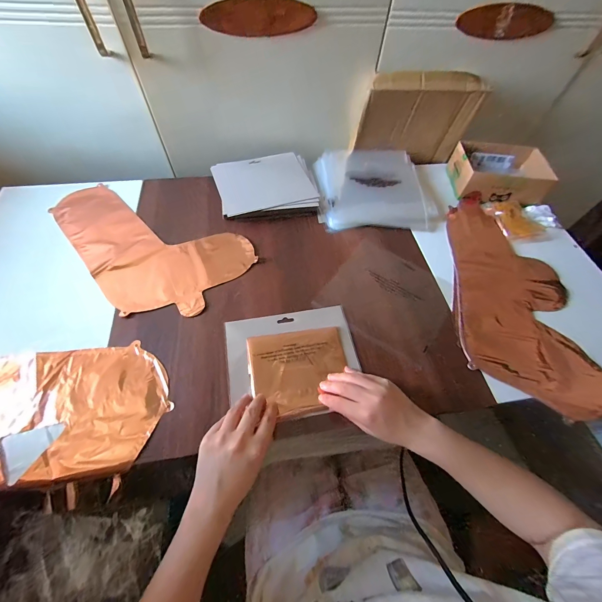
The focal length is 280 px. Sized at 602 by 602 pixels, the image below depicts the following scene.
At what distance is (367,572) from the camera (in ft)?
1.156

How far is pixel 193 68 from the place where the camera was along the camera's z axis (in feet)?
1.753

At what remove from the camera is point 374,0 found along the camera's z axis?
1.994ft

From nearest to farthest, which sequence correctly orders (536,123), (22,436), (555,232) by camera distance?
(22,436), (555,232), (536,123)

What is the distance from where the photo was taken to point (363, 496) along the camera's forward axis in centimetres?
53.5

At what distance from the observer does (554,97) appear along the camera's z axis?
2.293ft

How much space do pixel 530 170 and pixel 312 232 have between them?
22.67 inches

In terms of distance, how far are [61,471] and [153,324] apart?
21.3 cm

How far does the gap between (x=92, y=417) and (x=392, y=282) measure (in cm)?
51.0

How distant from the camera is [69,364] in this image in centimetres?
41.8

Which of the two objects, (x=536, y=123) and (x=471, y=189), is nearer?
(x=471, y=189)

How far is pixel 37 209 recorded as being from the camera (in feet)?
2.014

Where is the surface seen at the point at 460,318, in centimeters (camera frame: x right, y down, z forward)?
(27.5, 3.0, 48.5)

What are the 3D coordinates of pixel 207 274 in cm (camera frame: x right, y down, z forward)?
(-16.8, -4.7, 50.5)

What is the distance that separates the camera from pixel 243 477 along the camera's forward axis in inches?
12.09

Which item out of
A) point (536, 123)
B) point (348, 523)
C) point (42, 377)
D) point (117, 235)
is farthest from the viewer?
point (536, 123)

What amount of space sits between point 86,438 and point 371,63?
0.816 meters

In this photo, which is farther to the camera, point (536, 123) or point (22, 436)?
point (536, 123)

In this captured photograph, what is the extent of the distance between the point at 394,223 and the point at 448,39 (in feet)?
1.281

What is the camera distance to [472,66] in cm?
62.4

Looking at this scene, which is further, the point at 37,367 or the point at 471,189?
the point at 471,189

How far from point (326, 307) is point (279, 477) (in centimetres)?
33.8

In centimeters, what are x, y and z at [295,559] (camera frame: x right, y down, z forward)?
(-0.9, 39.9, 43.4)
